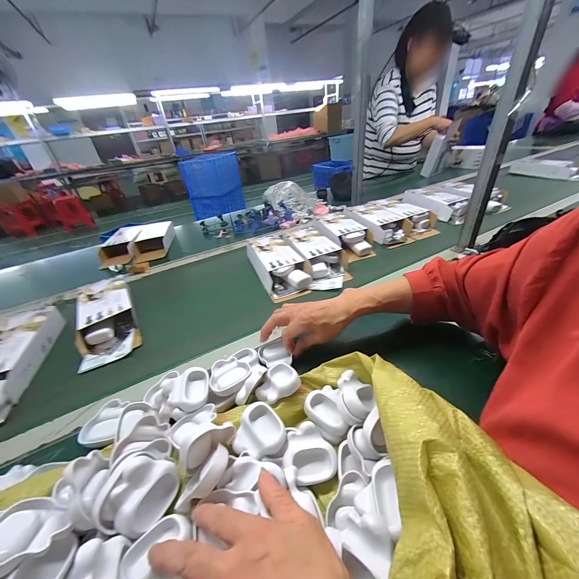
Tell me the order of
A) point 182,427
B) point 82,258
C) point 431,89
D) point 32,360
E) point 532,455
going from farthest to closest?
1. point 431,89
2. point 82,258
3. point 32,360
4. point 182,427
5. point 532,455

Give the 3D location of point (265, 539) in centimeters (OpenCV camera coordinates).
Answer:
(-1.7, 17.6, 17.6)

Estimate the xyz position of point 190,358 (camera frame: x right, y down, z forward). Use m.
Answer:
(-0.179, 0.125, 0.452)

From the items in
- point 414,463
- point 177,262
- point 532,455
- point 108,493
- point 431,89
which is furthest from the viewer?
point 431,89

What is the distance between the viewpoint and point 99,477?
10.42 inches

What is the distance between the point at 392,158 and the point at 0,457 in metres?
1.70

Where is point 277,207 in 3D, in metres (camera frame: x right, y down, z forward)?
(-0.047, -0.318, 0.968)

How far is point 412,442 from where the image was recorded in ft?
0.64

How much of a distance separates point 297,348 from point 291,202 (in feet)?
2.31

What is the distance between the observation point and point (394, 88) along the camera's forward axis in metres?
1.19

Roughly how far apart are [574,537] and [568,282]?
17.3cm

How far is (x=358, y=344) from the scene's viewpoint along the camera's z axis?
1.488 feet

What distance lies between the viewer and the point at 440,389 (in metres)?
0.39

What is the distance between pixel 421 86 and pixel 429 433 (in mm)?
1611

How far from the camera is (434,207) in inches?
34.12

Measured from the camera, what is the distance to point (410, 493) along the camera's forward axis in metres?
0.19

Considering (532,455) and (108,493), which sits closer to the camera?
(532,455)

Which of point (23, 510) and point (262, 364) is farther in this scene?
point (262, 364)

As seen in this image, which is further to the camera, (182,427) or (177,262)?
(177,262)

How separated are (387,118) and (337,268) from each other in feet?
3.27

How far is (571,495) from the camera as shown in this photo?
0.18 meters

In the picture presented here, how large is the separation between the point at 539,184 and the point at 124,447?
1626 mm

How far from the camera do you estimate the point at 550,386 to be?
0.21m
